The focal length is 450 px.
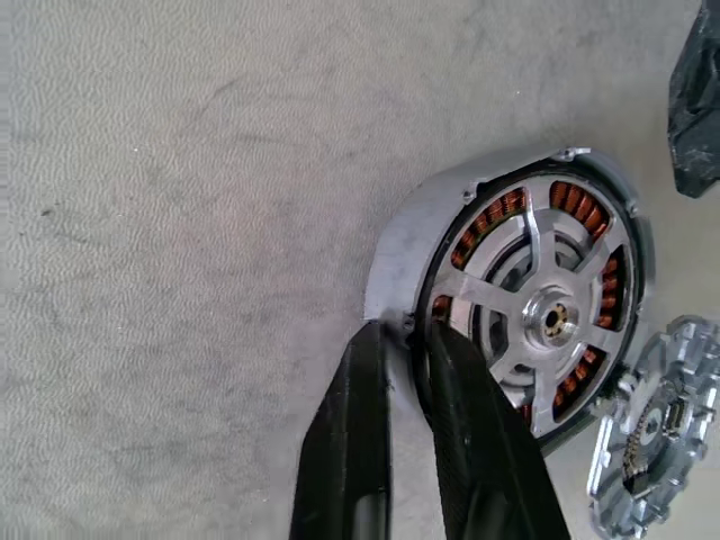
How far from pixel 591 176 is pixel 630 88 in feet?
0.211

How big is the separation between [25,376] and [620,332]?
0.491 ft

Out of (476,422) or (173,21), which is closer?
(476,422)

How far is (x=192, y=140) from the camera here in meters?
0.097

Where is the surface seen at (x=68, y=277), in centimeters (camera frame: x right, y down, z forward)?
(-5.9, 0.2, 9.0)

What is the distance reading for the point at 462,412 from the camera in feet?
0.230

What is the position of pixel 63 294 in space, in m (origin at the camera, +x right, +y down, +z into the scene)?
(-0.060, 0.005, 0.090)

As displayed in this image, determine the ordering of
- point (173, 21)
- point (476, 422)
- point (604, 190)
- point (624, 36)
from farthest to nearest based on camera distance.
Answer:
point (624, 36), point (604, 190), point (173, 21), point (476, 422)

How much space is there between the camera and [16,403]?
0.297 ft

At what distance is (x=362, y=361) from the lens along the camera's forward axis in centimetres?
8.2

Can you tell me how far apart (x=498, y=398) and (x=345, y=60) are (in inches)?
3.32

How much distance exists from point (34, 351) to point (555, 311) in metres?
0.118

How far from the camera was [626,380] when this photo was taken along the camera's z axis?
0.132 metres

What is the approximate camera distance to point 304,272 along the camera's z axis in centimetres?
11.5

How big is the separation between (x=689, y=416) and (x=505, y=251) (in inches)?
5.30

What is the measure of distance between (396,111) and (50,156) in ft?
0.259

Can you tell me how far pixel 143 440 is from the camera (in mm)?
105

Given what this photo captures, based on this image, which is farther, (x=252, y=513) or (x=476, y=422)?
(x=252, y=513)

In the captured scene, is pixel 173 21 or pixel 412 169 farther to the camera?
pixel 412 169

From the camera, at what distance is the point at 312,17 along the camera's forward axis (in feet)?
0.335

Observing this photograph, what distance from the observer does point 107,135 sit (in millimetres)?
89

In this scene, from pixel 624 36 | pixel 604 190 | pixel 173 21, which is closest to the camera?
pixel 173 21

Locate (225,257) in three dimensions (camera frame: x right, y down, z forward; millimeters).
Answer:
(-31, -3, 105)
